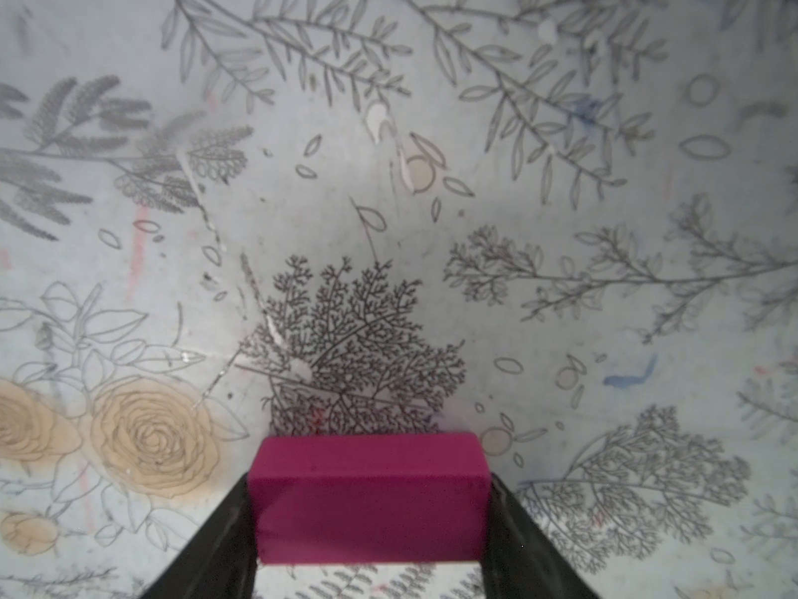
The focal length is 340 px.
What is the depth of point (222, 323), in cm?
8.7
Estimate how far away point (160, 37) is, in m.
0.07
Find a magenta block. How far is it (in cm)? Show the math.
Location: (366, 497)
Edge pixels: (252, 501), (488, 496)
Size in the image = sqrt((488 - 252)^2 + (501 - 496)^2) = 236 px
Real size: about 5.8 cm
Distance = focal length * real size / size in the image = 340 * 5.8 / 236 = 8.4 cm
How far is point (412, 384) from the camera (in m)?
0.09
